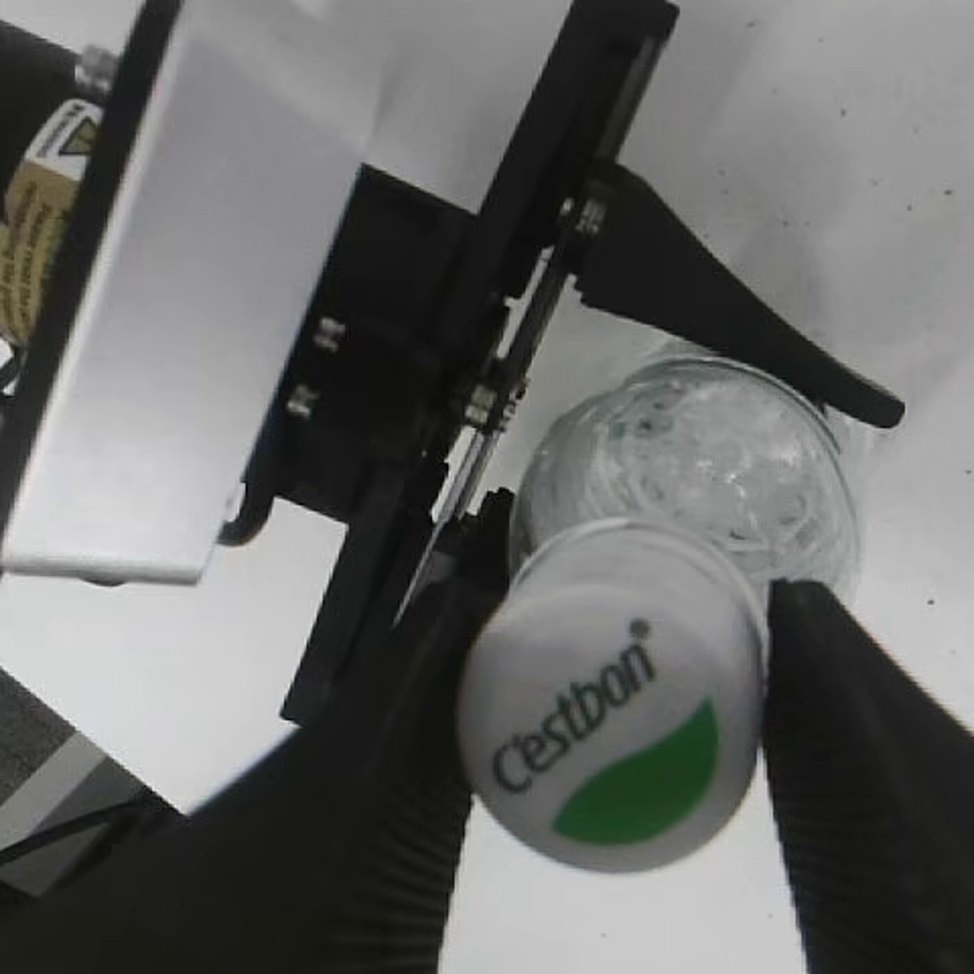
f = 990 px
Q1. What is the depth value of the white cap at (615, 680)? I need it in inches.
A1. That's 3.5 inches.

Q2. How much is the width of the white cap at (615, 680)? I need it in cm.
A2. Just about 2.7 centimetres.

